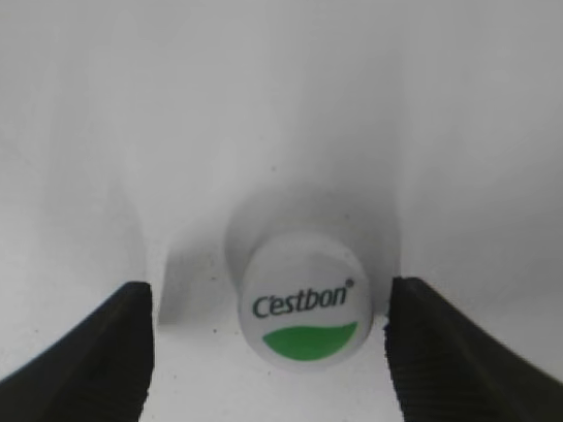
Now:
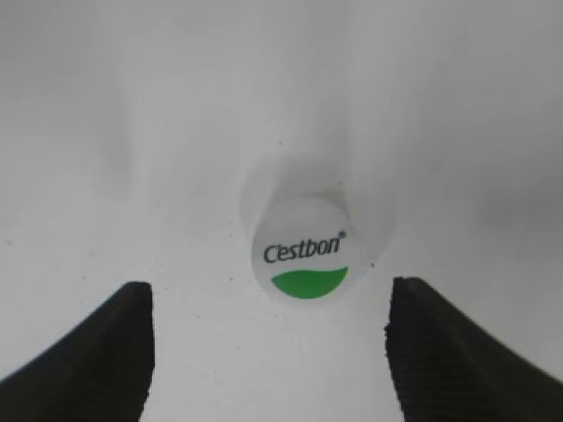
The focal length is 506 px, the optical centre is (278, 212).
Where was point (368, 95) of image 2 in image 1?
[380, 110]
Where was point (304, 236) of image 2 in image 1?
[303, 285]
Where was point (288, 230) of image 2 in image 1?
[283, 277]
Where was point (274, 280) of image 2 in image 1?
[266, 338]
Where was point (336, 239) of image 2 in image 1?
[342, 289]
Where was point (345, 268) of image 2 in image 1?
[353, 324]
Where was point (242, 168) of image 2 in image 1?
[226, 199]
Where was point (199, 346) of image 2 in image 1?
[177, 410]
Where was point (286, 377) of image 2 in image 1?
out of view
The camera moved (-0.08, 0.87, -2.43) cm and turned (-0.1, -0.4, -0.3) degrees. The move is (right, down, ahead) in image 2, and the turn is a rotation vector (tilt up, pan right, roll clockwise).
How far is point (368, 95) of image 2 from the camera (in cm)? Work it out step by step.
In image 1: (380, 110)
Lens distortion: small
Corrected for the turn = (380, 110) rotated by (0.1, 0.4, 0.3) degrees = (384, 109)
Disparity in x = 384 − 368 = 16 px
Pixels from centre = 384 − 278 = 106 px
Depth = (focal length × move right − pixels from centre × move ahead) ÷ disparity = (506 × (-0.08) − 106 × (-2.43)) ÷ 16 = (-40.48 − (-257.58)) ÷ 16 = 217.1 ÷ 16 = 13.6 cm
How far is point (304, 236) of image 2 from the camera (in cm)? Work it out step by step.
In image 1: (303, 285)
Lens distortion: small
Corrected for the turn = (303, 285) rotated by (0.1, 0.4, 0.3) degrees = (306, 284)
Disparity in y = 284 − 236 = 48 px
Pixels from centre = 284 − 212 = 72 px
Depth = (focal length × move down − pixels from centre × move ahead) ÷ disparity = (506 × 0.87 − 72 × (-2.43)) ÷ 48 = (440.22 − (-174.96)) ÷ 48 = 615.18 ÷ 48 = 12.8 cm
